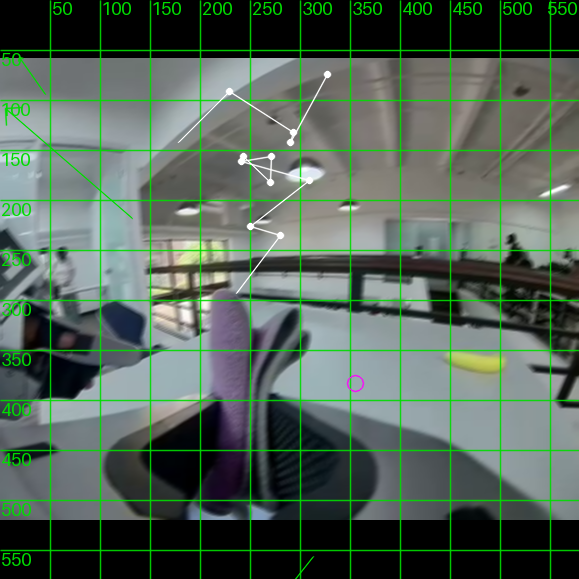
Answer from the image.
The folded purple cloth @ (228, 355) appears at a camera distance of 10 cm.
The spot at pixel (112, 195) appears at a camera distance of 149 cm.
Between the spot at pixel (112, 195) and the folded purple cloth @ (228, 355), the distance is 261 cm.
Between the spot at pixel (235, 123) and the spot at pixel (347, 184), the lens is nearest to the spot at pixel (235, 123).
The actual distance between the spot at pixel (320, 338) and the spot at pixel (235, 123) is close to 416 cm.
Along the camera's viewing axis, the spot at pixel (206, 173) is 454 cm out.
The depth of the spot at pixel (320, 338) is 61 cm.
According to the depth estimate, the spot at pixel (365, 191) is 580 cm from the camera.
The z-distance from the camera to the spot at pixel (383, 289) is 584 cm.
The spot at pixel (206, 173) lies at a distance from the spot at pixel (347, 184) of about 430 cm.
